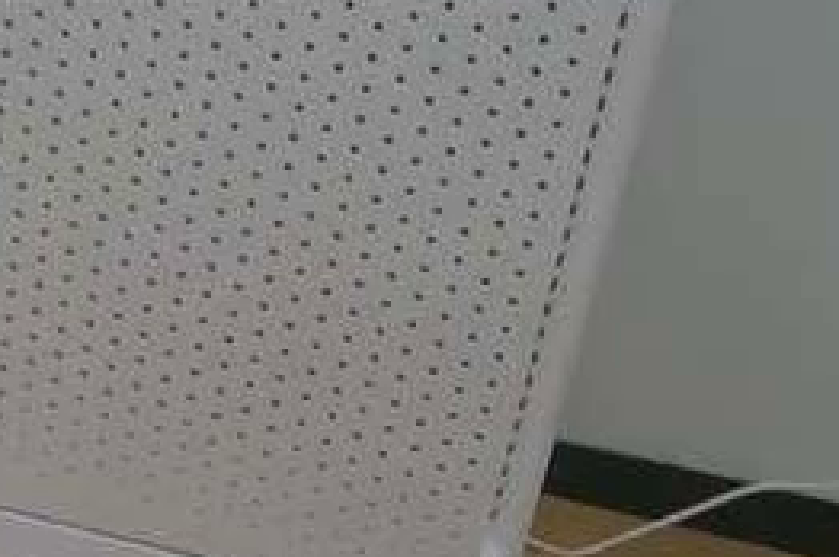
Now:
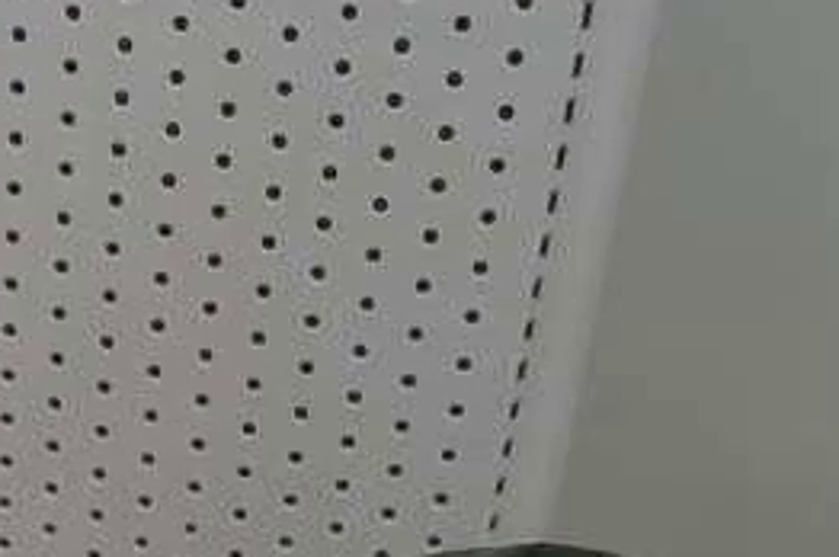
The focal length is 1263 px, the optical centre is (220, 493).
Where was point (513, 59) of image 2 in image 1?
out of view
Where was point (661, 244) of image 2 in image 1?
[724, 137]
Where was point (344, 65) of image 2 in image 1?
out of view
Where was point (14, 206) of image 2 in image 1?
out of view
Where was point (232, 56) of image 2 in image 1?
out of view
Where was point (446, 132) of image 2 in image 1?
out of view
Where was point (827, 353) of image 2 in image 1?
out of view
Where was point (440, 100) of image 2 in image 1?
out of view
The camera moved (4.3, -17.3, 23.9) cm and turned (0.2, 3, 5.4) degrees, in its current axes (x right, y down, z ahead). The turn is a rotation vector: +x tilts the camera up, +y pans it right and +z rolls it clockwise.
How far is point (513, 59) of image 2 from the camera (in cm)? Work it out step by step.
Match in image 1: out of view, so can't triangulate
Estimated depth: about 37.5 cm
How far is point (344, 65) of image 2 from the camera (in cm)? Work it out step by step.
Match in image 1: out of view, so can't triangulate
Estimated depth: about 38.0 cm
